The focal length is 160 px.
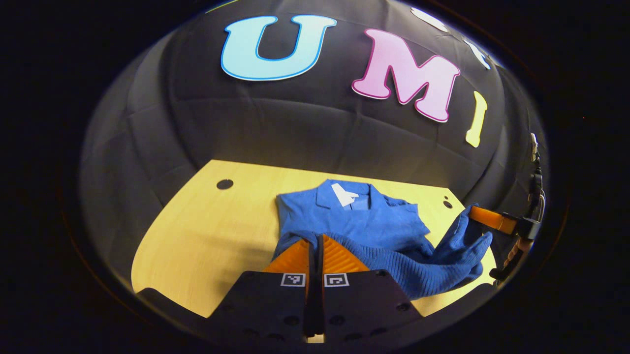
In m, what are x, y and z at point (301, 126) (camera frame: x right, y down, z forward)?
(-0.039, -0.186, 0.451)

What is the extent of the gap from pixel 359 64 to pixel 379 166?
40.4 centimetres

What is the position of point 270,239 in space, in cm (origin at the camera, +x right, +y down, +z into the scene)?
(-9.2, 14.1, 30.3)

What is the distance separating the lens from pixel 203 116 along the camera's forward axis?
0.41 meters

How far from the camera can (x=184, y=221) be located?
0.923 ft

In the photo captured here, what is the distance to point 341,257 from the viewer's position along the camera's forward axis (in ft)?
0.33

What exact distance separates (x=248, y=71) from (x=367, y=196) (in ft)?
1.86

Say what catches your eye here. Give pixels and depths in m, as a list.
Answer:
- garment (364, 231): 0.345 m

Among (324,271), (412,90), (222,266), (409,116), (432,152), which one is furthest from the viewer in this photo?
(432,152)

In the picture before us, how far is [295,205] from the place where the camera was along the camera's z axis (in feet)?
1.26

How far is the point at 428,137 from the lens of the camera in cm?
43.9

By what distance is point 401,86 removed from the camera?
13.30 inches

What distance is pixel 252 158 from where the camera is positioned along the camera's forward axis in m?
0.53

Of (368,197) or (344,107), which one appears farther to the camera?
(368,197)

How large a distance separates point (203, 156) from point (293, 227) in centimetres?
51.3

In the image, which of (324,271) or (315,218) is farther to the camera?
(315,218)

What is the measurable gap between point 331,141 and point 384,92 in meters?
0.25

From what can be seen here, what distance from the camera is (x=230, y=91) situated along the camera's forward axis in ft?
1.18
